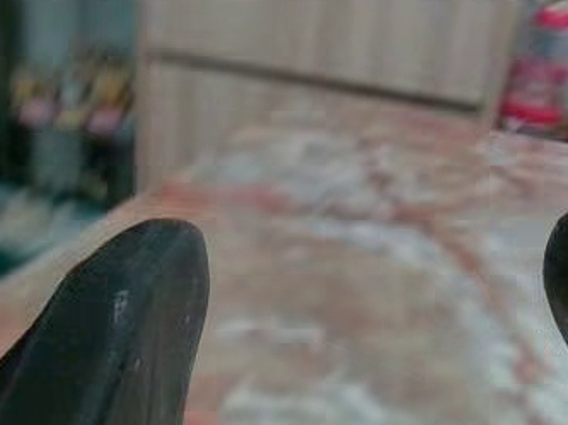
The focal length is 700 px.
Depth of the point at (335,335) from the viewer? Somewhere near 39.0 cm.
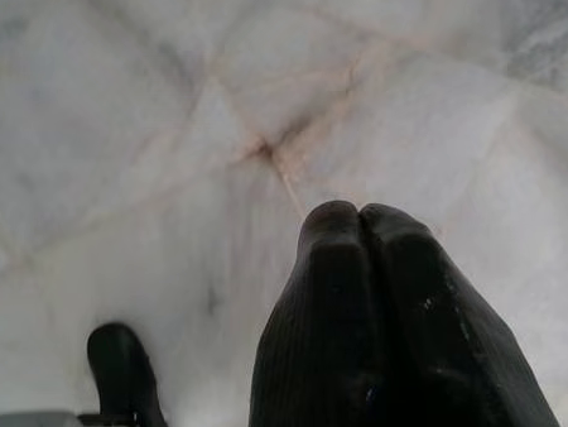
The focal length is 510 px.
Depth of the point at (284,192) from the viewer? Somewhere near 68.2 cm.
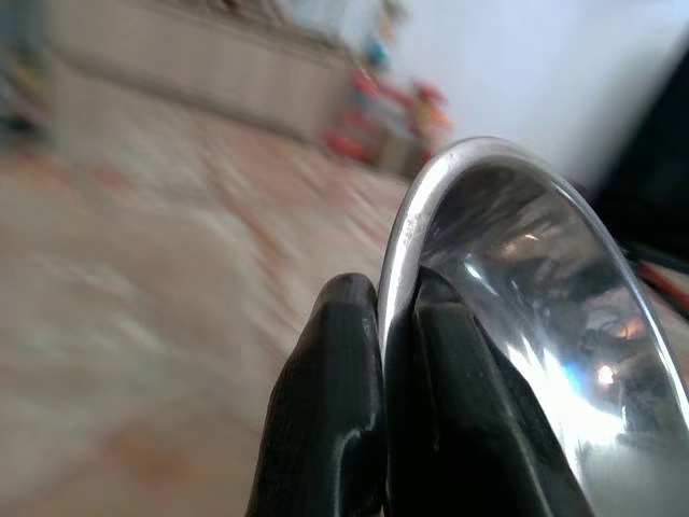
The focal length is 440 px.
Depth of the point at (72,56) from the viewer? Somewhere near 88.0 cm.
